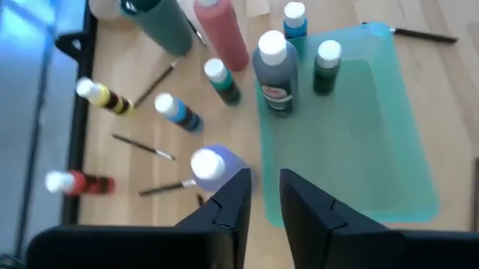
Question: Sweeping the gripper from the image's right edge toward its left edge, which object does it meet first, the grey bottle near (275, 56) or the thin paintbrush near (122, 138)?
Answer: the grey bottle

Question: Cropping steadily from the right border, which object starts losing pixels first: the small green bottle near (328, 57) or the thin paintbrush?
Answer: the small green bottle

Question: Starting at the camera, which would the arm touch after the shorter straight move, the small green bottle near (328, 57) or the thin paintbrush?
Answer: the small green bottle

